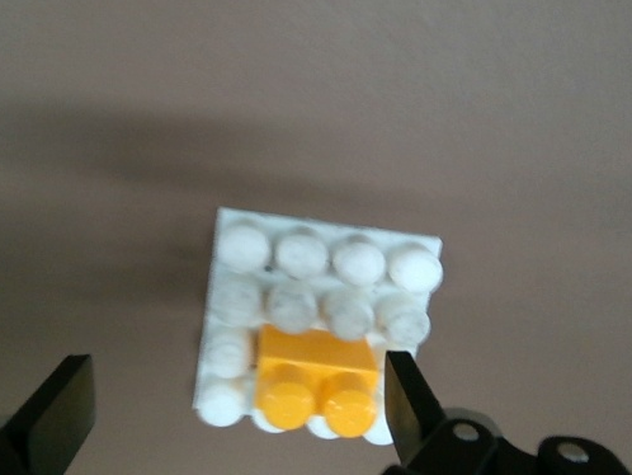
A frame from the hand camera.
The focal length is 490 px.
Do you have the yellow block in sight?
Yes
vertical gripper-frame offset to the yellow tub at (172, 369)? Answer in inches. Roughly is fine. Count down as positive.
No yellow tub visible
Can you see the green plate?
No
